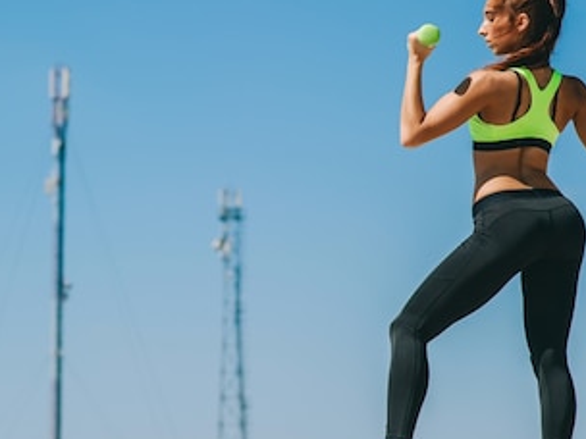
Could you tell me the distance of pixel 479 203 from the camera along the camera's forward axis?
6.83 metres

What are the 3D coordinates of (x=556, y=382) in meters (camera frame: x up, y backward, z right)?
(-0.70, -6.83, 1.13)

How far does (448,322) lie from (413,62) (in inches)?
44.7

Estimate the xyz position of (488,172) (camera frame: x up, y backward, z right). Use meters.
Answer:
(0.21, -6.87, 0.85)

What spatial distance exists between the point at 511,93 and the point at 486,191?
0.44 meters

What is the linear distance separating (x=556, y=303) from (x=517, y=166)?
24.3 inches

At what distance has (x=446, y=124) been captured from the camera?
6715mm

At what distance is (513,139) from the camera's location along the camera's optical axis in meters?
6.84

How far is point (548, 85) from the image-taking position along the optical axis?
22.7 ft

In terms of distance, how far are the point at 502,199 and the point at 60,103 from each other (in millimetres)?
22431

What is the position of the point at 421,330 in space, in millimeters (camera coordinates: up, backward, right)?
(-457, -6529, 528)

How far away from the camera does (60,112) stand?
93.2ft

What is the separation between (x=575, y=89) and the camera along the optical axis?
7.10 metres

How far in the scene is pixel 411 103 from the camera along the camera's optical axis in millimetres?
6727

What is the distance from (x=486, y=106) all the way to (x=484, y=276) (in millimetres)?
759

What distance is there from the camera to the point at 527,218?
21.6ft

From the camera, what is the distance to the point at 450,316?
21.5ft

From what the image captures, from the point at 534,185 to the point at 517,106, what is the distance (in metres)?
0.35
